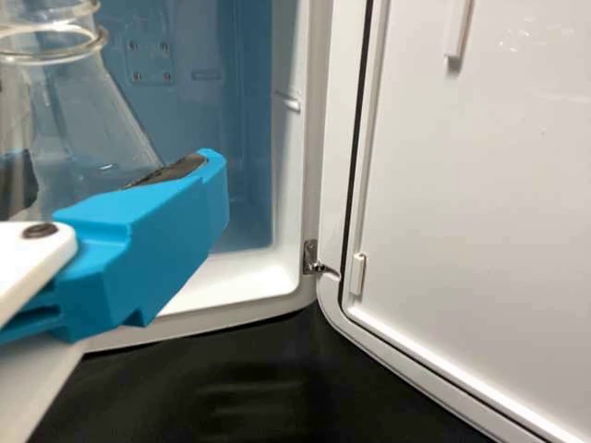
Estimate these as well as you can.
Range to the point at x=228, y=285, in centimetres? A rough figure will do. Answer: About 36 centimetres from the camera.
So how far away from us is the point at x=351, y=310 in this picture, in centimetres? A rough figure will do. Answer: Its depth is about 32 centimetres.
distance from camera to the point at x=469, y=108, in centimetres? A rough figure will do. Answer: About 22 centimetres.
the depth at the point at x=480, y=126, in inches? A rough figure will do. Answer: Close to 8 inches.
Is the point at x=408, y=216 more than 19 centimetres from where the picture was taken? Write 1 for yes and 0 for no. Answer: 1
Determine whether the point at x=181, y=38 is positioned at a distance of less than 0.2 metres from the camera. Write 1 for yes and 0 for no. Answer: 0
